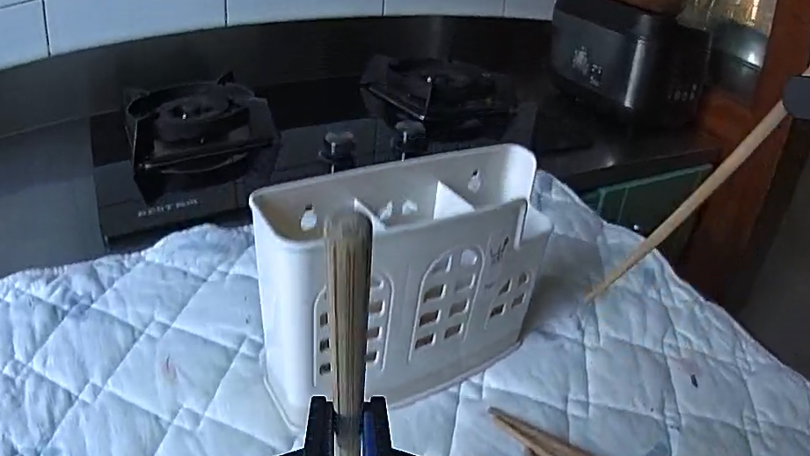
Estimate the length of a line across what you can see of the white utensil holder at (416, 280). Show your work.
Physical span ~ 15.7 cm
Edges: (385, 163), (426, 395)
Span in pixels = sqrt((426 - 385)**2 + (395 - 163)**2) = 236 px
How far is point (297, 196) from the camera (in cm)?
30.2
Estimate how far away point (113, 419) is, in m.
0.33
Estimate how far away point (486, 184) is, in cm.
36.6
